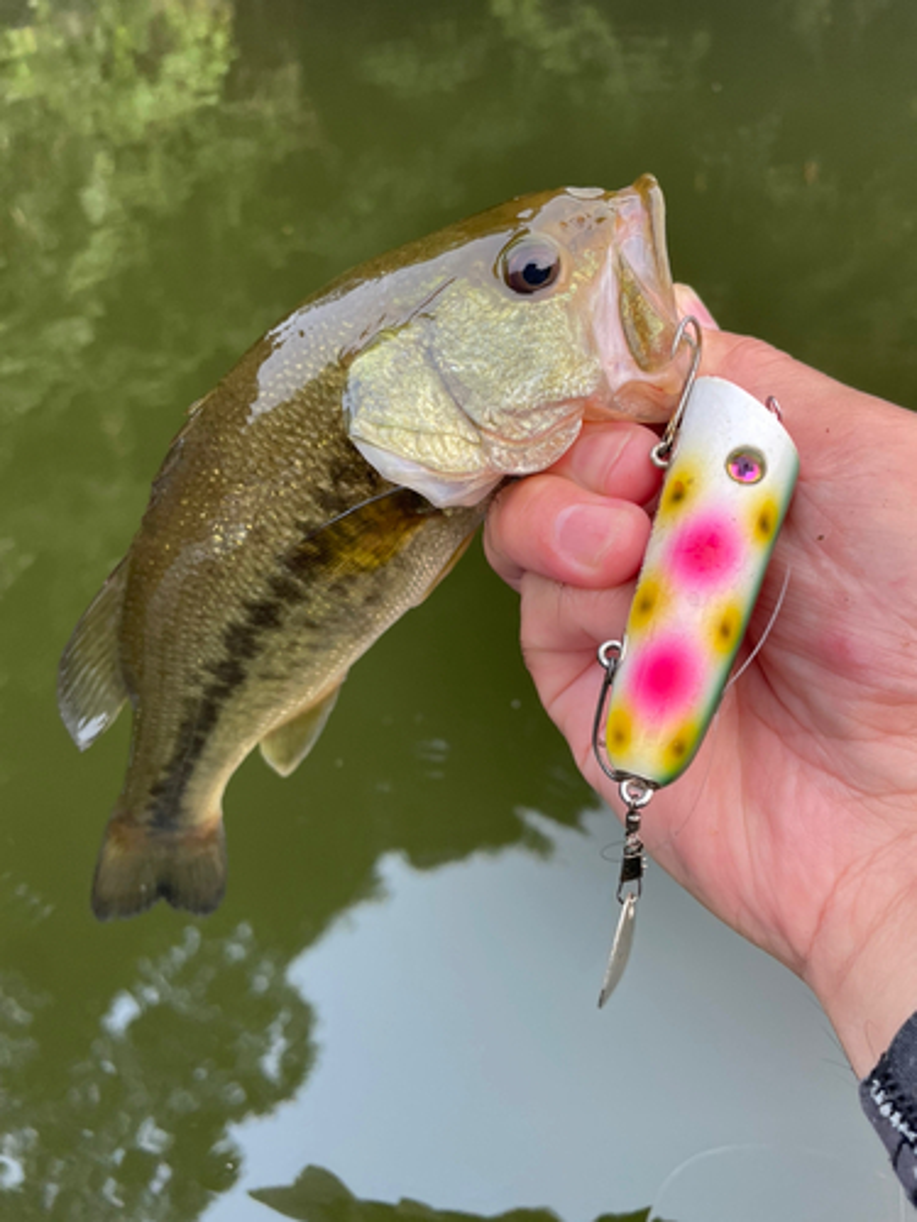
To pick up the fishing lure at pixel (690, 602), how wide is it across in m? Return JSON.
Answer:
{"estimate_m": 0.025}
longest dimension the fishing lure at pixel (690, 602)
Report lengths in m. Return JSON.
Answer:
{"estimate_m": 0.135}
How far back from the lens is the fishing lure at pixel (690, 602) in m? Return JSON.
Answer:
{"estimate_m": 0.249}
